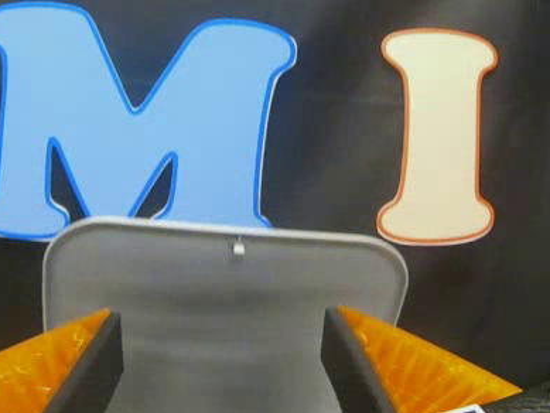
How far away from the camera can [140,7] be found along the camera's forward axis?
433 millimetres

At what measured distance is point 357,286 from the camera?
242 millimetres

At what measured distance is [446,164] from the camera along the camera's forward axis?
512 millimetres

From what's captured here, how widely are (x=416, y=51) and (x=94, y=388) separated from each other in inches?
19.97

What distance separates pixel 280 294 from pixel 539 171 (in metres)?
0.475

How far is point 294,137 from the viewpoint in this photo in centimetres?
48.0

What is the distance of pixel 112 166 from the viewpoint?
1.478ft

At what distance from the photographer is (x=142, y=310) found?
0.226m

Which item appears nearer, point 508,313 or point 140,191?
point 140,191

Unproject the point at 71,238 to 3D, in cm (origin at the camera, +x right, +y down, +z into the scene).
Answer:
(-9.9, 2.1, 20.6)

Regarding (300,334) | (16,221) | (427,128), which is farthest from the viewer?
(427,128)

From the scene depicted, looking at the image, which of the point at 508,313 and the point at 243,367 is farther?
the point at 508,313

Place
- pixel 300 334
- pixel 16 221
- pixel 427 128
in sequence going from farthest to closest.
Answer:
pixel 427 128, pixel 16 221, pixel 300 334

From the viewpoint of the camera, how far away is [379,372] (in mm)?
116

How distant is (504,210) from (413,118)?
0.624 feet

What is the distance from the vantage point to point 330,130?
1.590ft

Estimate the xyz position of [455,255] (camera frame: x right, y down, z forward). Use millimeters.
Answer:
(227, 77, 533)

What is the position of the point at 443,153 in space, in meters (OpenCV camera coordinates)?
(0.202, -0.064, 0.509)

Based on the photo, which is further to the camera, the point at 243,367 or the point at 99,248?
the point at 243,367

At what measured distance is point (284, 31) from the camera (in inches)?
18.16

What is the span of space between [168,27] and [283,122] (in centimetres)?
17.3

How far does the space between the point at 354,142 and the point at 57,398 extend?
1.451 feet

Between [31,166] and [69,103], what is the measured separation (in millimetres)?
89
